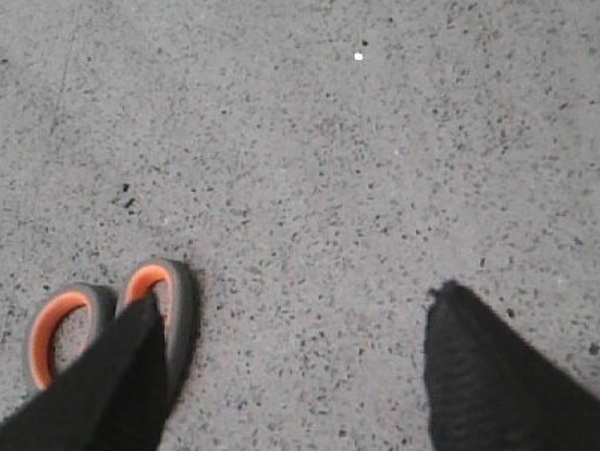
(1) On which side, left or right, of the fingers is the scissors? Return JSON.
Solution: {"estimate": "left"}
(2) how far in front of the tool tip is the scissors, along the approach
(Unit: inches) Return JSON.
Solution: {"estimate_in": 6.6}
